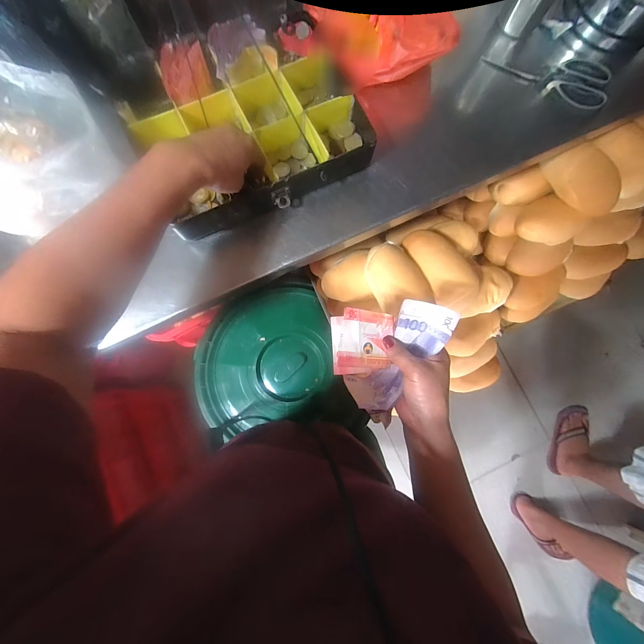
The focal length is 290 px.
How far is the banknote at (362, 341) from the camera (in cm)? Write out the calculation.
Endpoints: (361, 309), (361, 374)
Actual span ≈ 7.6 cm
Span in the image = 374 - 309 = 65 px
Depth = focal length · actual span / span in the image = 290 · 7.6 / 65 = 33.9 cm
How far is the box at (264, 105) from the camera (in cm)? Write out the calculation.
Endpoints: (175, 229), (372, 127)
Actual span ≈ 30.0 cm
Span in the image = √((372 - 175)² + (229 - 127)²) = 222 px
Depth = focal length · actual span / span in the image = 290 · 30.0 / 222 = 39.2 cm
